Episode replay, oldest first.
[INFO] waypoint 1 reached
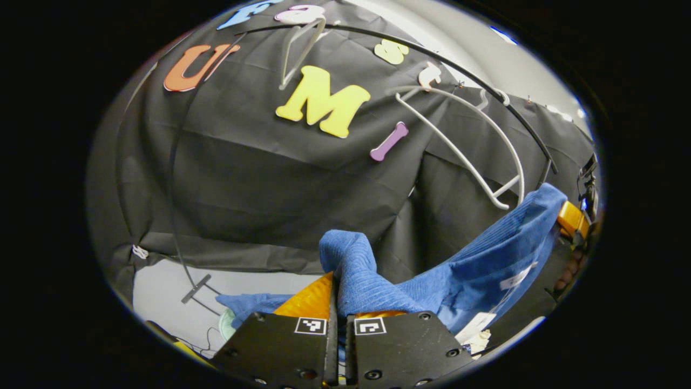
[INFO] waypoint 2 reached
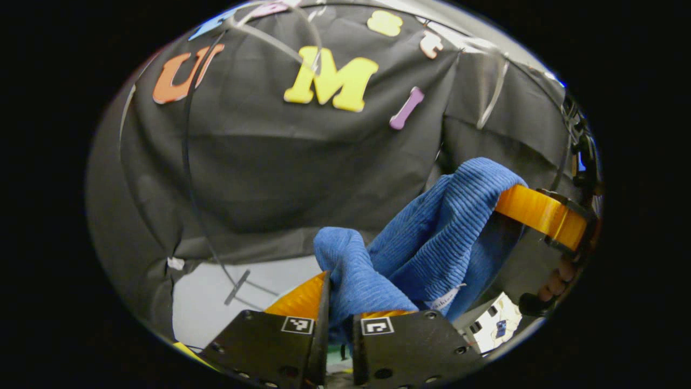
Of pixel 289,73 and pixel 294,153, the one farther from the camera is pixel 294,153.
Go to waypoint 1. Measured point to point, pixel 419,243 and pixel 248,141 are 41 in apart.
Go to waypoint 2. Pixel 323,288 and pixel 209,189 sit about 30 in from each other.
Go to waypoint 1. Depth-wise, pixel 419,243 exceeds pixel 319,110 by 12 in.
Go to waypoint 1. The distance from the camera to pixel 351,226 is 42 in.
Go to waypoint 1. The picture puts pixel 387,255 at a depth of 41 in.
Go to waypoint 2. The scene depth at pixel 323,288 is 4 in.
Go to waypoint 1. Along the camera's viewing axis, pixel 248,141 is 22 in out.
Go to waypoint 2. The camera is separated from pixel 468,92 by 24 in.
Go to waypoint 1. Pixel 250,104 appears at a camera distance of 19 in.
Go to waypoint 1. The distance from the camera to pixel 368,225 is 42 in.
